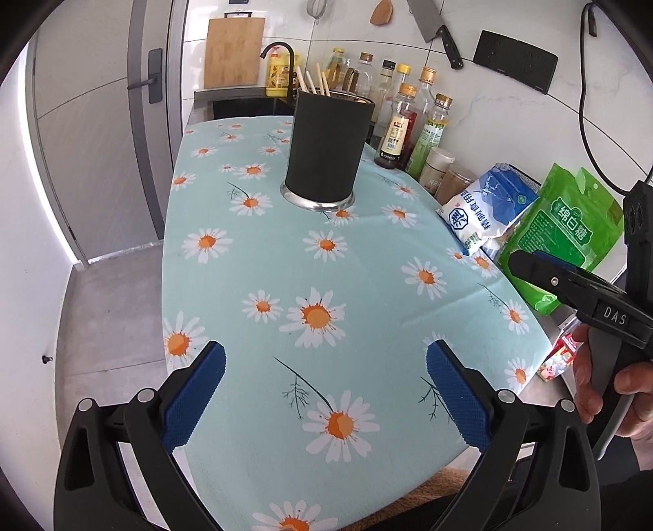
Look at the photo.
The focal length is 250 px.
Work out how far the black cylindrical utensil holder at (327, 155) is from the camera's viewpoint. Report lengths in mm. Estimated at 306 millimetres.
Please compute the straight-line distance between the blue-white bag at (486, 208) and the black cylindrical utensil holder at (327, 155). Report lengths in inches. Around 11.0 inches.
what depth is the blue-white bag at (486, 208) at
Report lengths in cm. I'd estimate 36.0 centimetres.
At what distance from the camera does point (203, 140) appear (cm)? 49.6 centimetres or so.
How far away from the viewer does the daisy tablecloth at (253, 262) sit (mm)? 275 millimetres.
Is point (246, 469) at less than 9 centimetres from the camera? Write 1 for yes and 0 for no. 0
